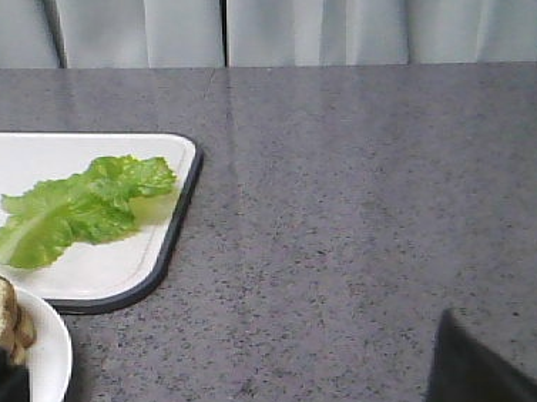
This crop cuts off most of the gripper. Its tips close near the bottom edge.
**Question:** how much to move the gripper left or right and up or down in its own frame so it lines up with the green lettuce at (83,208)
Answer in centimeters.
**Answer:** 9.9 centimetres to the left and 11.4 centimetres down.

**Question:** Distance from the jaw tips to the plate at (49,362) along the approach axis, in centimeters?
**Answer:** 23.2 centimetres.

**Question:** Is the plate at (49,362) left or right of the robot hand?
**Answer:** Left.

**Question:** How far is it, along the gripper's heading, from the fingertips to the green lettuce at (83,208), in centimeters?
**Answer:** 37.8 centimetres.

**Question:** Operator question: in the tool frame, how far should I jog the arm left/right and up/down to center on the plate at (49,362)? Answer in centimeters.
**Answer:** 9.4 centimetres to the left and 14.8 centimetres down.

